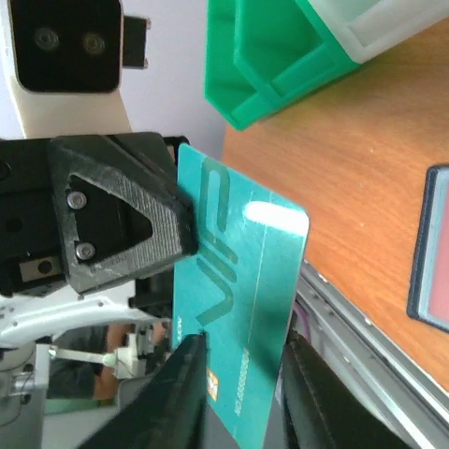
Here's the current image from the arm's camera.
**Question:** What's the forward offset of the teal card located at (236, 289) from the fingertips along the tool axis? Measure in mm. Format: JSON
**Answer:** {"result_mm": 10}

